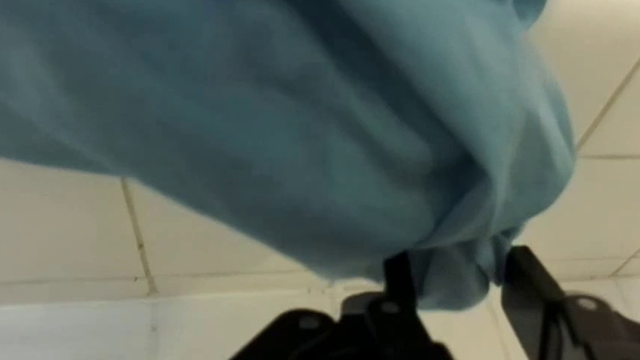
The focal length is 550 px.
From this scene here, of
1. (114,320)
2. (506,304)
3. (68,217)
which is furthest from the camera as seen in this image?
(114,320)

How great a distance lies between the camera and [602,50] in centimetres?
22.6

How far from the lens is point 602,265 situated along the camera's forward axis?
396 millimetres

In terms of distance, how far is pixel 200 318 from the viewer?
1.113 ft

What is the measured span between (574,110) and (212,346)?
240mm

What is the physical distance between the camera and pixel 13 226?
11.19 inches

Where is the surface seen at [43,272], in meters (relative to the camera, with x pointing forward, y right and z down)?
(0.317, -0.155, 0.053)

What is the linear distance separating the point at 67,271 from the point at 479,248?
255 mm

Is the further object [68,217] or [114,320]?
[114,320]

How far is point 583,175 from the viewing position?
298mm

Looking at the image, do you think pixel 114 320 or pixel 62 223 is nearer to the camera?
pixel 62 223

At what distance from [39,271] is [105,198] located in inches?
3.05

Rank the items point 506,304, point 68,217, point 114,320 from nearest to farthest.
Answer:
point 506,304 → point 68,217 → point 114,320

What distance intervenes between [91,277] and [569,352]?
286 mm

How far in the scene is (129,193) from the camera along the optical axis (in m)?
0.275

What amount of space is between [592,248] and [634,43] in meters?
0.192

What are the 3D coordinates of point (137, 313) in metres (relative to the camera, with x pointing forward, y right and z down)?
(0.337, -0.111, 0.082)

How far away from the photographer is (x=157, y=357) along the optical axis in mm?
321

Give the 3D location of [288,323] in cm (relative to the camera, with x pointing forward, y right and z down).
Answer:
(11.8, -0.7, 3.1)

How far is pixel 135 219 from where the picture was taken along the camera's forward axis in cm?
29.2

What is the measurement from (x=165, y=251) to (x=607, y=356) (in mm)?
263

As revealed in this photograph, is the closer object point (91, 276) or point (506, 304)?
point (506, 304)

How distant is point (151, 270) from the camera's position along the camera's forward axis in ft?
1.085
